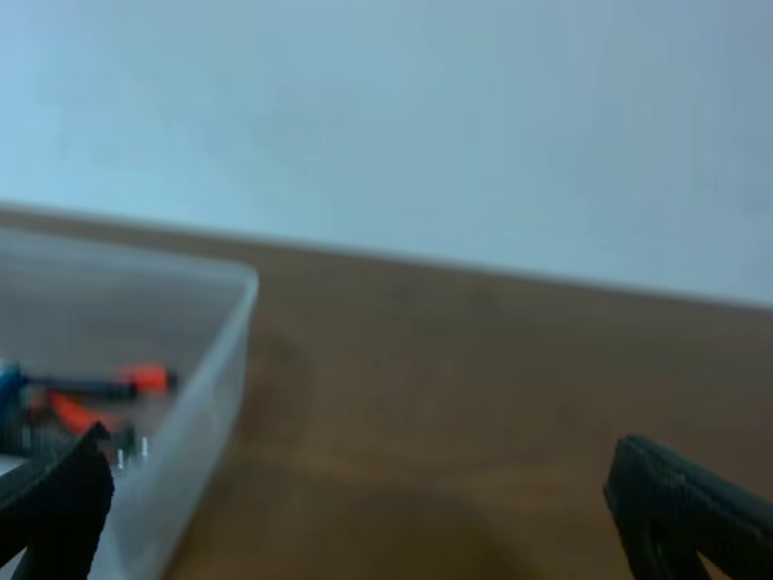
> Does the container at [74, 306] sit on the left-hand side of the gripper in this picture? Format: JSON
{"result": true}
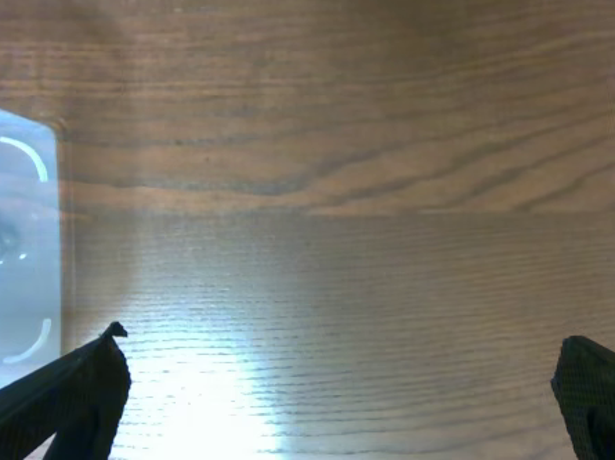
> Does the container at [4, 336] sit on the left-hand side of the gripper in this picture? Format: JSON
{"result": true}
